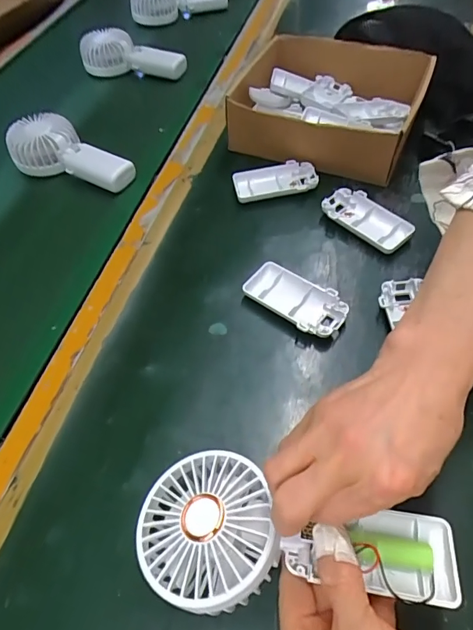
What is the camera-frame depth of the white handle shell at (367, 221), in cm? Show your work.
Edges: (330, 195), (405, 243)
Physical size across the view ≈ 9.4 cm
Size in the image = √((405 - 330)² + (243 - 195)²) = 89 px
Focal length ≈ 420 px
Depth = focal length · physical size / size in the image = 420 · 9.4 / 89 = 44.4 cm
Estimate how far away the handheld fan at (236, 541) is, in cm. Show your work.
Edges: (135, 537), (452, 529)
Physical size across the view ≈ 18.7 cm
Size in the image = √((452 - 135)² + (537 - 529)²) = 317 px
Depth = focal length · physical size / size in the image = 420 · 18.7 / 317 = 24.8 cm
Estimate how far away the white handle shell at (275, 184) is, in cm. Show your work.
Edges: (234, 189), (316, 172)
Physical size across the view ≈ 9.8 cm
Size in the image = √((316 - 234)² + (189 - 172)²) = 84 px
Depth = focal length · physical size / size in the image = 420 · 9.8 / 84 = 49.0 cm
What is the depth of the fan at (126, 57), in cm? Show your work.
Edges: (80, 53), (185, 56)
Physical size across the view ≈ 17.6 cm
Size in the image = √((185 - 80)² + (56 - 53)²) = 105 px
Depth = focal length · physical size / size in the image = 420 · 17.6 / 105 = 70.4 cm
